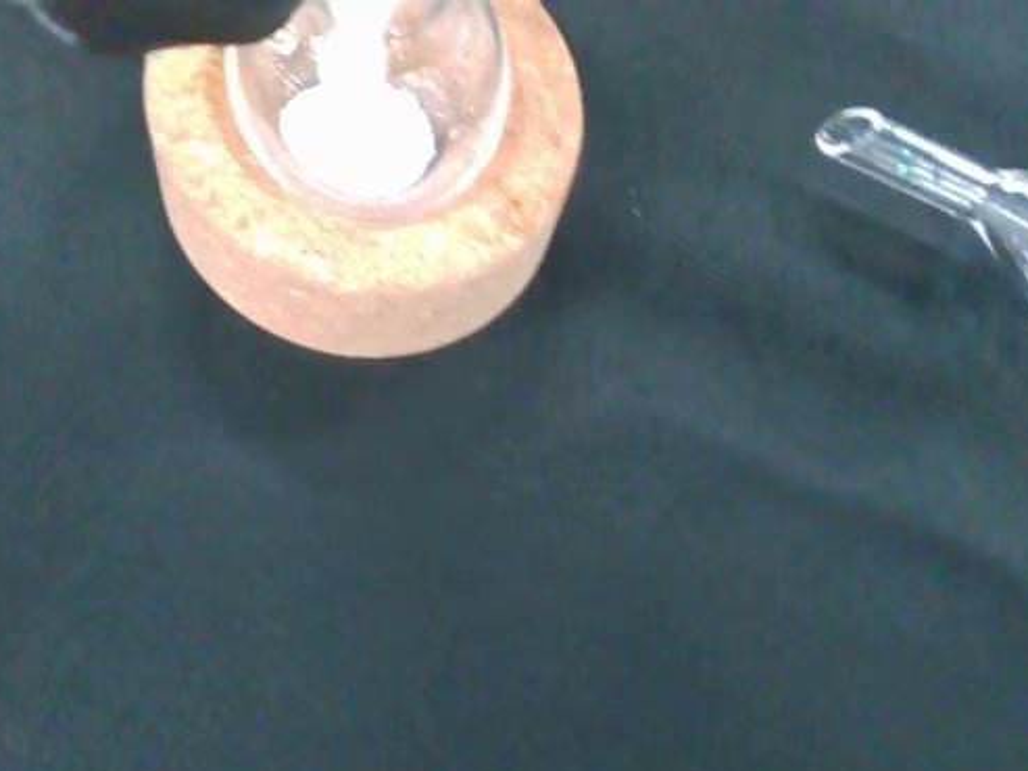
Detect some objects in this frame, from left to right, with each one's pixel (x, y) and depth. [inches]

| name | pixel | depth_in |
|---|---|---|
| round cork ring | [307, 276] | 8.7 |
| clear glass flask | [378, 111] | 8.8 |

